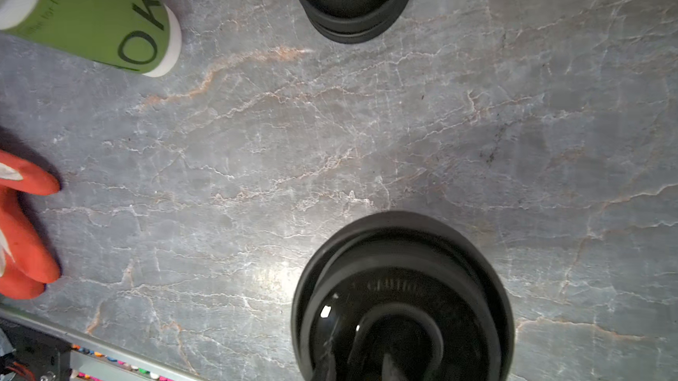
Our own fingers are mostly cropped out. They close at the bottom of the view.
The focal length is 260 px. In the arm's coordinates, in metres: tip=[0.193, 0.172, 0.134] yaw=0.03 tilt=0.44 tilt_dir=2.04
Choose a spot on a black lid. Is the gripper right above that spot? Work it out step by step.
Black lid: pixel (349, 19)
Spot straight below the gripper: (357, 372)
Gap right in the image: about -0.026 m
Gap up in the image: about 0.176 m
Image right, in the arm's axes = (cos(yaw), sin(yaw)) = (cos(0.03), sin(0.03)) = (1.000, 0.030)
Image up, in the arm's axes = (-sin(yaw), cos(yaw)) = (-0.030, 1.000)
Move = gap right * image right + gap up * image up = -0.026 * (1.000, 0.030) + 0.176 * (-0.030, 1.000) = (-0.031, 0.175) m
New position = tip + move = (0.193, 0.172) + (-0.031, 0.175) = (0.162, 0.347) m
Distance to move = sqrt((-0.031)^2 + 0.175^2) = 0.178 m
Lined up (within 0.02 m)? 0.178 >= 0.02, so no
